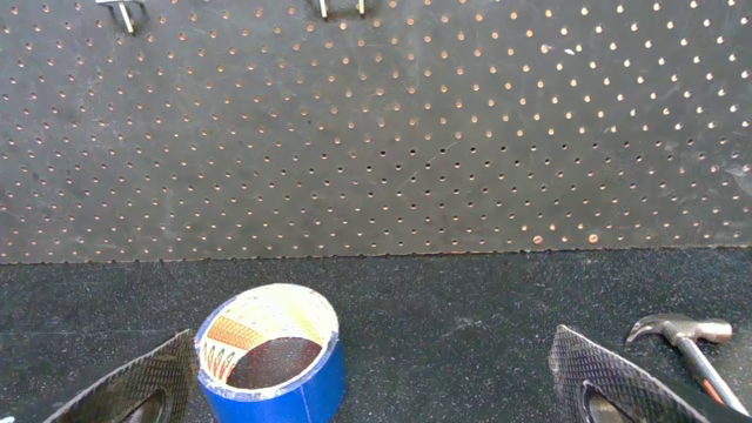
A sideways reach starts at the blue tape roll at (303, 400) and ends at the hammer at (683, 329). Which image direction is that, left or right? Right.
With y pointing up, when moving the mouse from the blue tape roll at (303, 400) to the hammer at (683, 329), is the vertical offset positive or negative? Positive.
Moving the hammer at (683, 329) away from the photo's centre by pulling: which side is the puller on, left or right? Right.
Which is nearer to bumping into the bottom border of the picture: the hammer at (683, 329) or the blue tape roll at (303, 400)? The blue tape roll.
